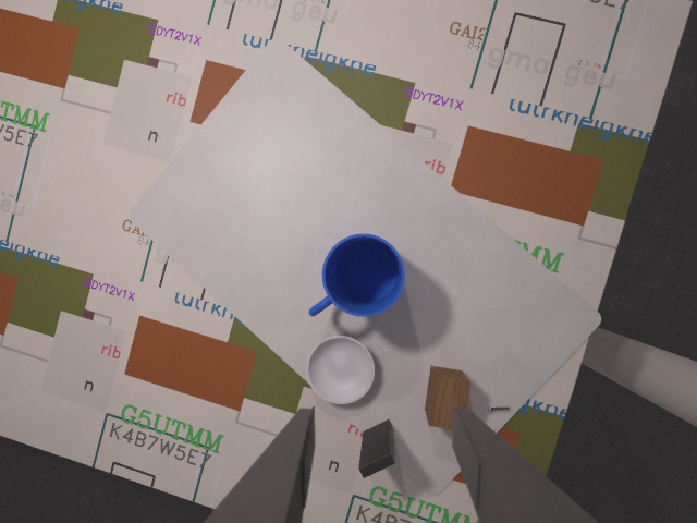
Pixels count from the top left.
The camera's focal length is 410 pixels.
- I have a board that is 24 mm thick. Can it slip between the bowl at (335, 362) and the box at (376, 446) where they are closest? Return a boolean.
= True
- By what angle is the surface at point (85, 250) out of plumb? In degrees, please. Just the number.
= 90
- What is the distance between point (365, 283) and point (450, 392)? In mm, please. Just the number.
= 163
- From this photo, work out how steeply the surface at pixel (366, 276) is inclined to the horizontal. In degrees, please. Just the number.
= 0
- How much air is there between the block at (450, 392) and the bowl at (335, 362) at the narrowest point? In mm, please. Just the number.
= 69
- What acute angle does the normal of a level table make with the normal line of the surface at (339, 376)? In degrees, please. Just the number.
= 1
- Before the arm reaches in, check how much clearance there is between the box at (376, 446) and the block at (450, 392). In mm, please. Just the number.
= 46
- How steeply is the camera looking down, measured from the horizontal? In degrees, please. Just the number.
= 85
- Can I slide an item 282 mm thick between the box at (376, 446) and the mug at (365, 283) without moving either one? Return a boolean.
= False
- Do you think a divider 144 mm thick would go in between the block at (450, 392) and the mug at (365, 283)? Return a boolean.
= False
